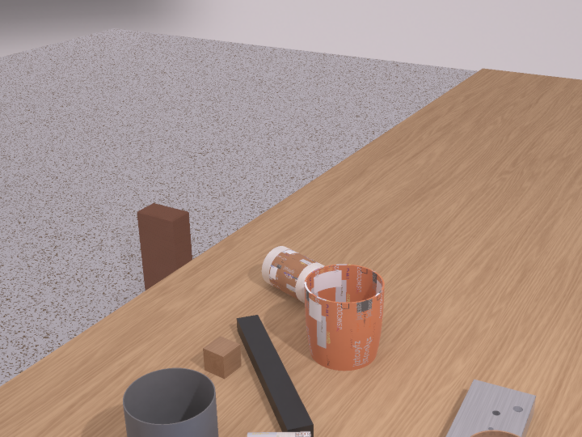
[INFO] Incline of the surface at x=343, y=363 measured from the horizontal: 81 degrees
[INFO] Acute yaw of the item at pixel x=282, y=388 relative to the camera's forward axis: 16 degrees
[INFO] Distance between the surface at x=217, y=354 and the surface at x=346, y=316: 150mm
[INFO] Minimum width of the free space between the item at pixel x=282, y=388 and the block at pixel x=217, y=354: 13mm
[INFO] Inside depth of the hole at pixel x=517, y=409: 6mm
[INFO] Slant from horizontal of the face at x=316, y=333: 87 degrees
